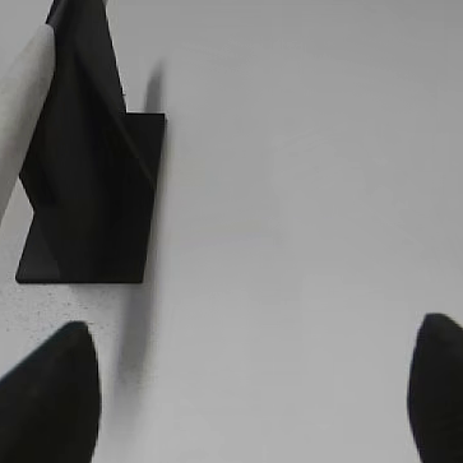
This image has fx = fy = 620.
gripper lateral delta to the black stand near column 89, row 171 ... Left 9.6cm
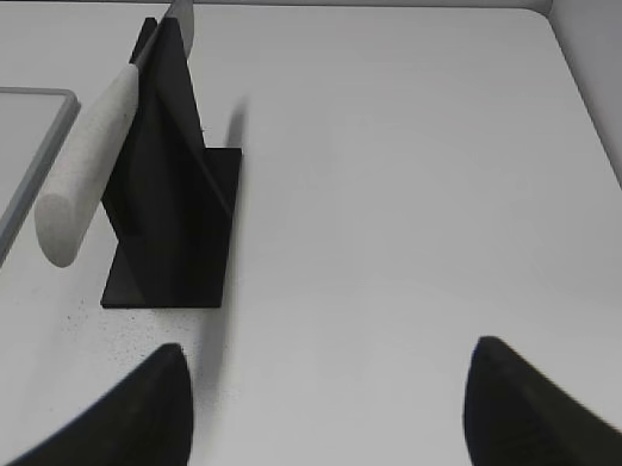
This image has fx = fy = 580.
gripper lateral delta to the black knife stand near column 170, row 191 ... Left 9.8cm
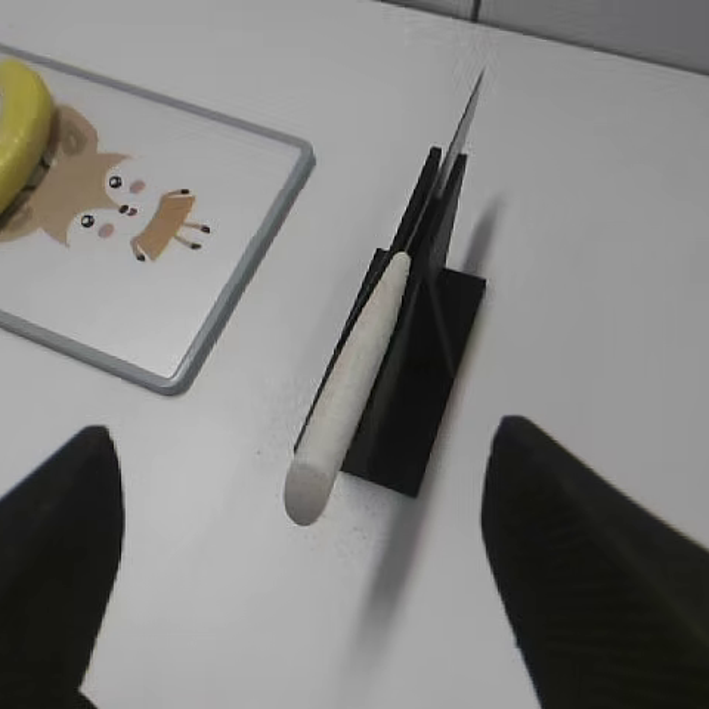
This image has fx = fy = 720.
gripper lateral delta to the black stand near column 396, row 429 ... Right 6.0cm
